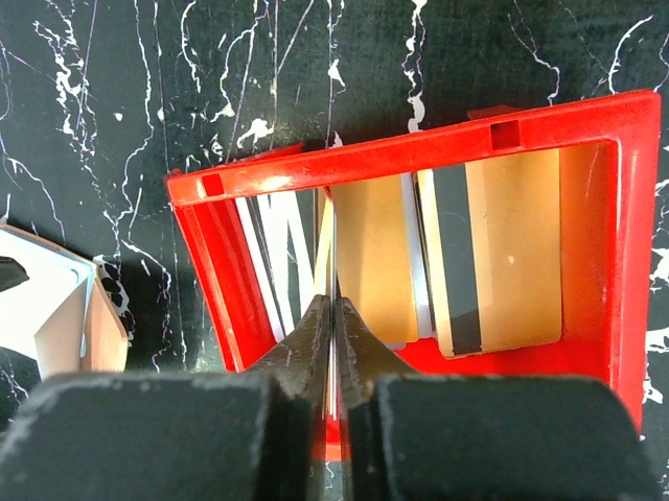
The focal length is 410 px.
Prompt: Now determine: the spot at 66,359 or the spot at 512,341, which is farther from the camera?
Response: the spot at 66,359

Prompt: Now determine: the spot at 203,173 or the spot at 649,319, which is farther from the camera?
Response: the spot at 649,319

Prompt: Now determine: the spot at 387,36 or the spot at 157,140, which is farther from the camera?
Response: the spot at 157,140

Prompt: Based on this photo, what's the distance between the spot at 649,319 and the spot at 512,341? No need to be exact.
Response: 7cm

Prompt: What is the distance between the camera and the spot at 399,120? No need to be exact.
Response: 19cm

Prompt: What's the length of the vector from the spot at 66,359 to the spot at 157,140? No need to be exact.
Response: 14cm

